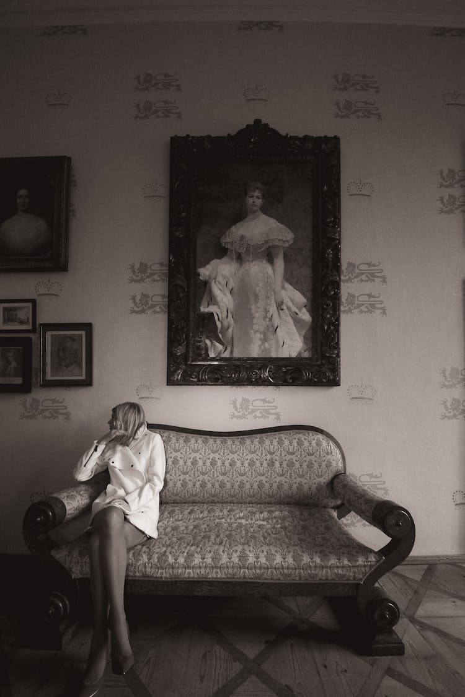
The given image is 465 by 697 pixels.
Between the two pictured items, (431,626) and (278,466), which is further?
(278,466)

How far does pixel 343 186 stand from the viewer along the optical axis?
9.66 ft

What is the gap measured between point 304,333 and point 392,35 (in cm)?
225

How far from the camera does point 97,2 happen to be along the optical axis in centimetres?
295

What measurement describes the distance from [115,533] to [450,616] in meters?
1.77

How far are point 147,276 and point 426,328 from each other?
6.48ft

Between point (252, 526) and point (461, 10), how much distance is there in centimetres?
371

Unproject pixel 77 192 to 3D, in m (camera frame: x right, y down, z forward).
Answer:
(-1.11, -1.12, 2.99)

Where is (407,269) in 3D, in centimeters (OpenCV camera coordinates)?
(122, -56, 291)

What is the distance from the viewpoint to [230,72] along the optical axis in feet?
9.73

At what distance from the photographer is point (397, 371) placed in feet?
9.45

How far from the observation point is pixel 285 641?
1937mm

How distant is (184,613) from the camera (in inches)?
85.6

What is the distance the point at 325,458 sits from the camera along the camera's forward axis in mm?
2576

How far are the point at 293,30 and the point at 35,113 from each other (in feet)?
6.41

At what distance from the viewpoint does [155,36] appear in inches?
118

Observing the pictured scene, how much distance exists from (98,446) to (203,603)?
103 centimetres

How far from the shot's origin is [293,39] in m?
2.98

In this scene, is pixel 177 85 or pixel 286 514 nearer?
pixel 286 514

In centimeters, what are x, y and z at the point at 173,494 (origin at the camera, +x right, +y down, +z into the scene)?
(-36, 89, 254)

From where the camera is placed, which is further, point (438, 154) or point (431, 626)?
point (438, 154)
